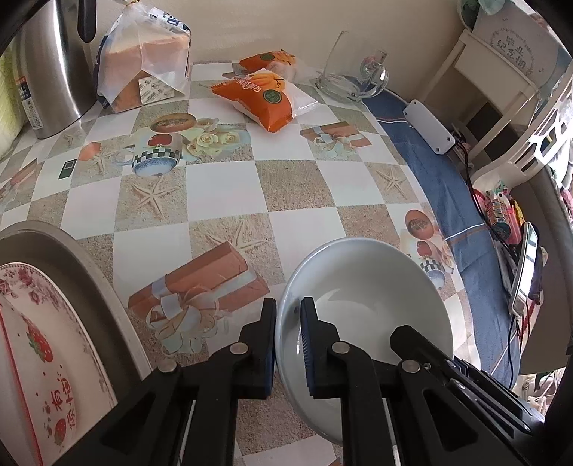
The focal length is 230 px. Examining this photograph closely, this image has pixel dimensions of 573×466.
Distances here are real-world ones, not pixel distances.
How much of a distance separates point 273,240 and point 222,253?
0.135ft

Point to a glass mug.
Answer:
[346, 78]

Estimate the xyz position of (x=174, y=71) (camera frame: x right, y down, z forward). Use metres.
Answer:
(-0.128, -0.190, 0.193)

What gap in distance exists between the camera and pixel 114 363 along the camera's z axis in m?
0.071

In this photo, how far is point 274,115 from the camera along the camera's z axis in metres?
0.218

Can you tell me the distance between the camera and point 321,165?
9.16 inches

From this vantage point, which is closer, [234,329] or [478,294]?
[234,329]

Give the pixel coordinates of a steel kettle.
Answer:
(51, 63)

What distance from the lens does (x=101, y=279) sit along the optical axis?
0.083 meters

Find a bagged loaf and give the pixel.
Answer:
[144, 67]

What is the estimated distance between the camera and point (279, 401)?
0.125 metres

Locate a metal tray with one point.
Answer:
[61,250]

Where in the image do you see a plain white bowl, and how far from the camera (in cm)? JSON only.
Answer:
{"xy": [364, 284], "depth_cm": 14.1}

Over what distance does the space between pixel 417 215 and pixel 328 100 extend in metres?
0.218

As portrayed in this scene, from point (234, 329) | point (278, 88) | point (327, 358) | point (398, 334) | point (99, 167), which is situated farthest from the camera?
point (278, 88)

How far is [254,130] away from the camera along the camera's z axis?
23.2cm

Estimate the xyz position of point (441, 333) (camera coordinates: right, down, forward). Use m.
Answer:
(0.099, 0.062, 0.110)

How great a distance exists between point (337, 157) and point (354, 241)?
0.490 feet

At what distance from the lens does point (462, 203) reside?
295mm

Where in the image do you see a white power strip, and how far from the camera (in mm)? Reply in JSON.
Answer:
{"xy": [428, 127], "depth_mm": 338}

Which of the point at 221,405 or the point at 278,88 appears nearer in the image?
the point at 221,405

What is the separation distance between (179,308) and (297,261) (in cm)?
9.4

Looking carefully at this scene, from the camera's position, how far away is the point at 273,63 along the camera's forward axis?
0.264 m
